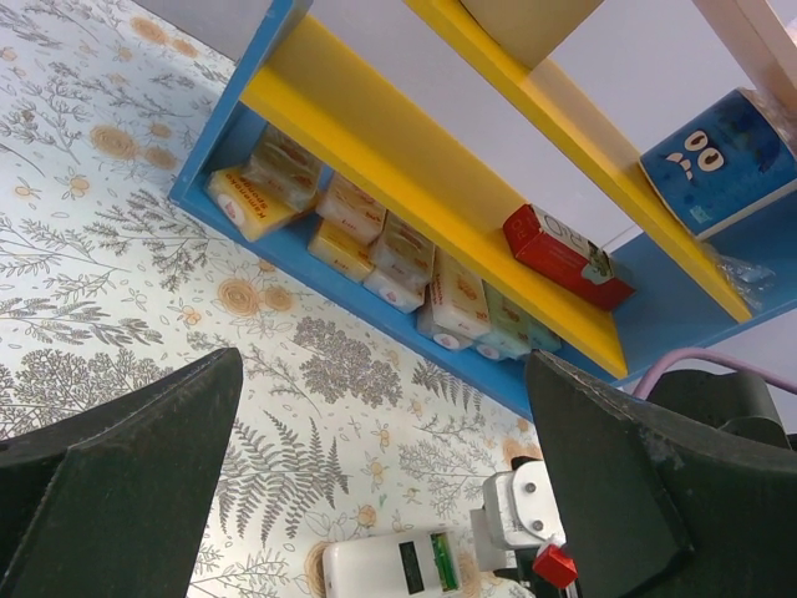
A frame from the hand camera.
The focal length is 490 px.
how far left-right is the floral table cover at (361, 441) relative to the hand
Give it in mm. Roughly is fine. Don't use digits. left: twenty-four millimetres
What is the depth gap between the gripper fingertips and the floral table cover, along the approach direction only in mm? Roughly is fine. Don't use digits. one hundred six millimetres
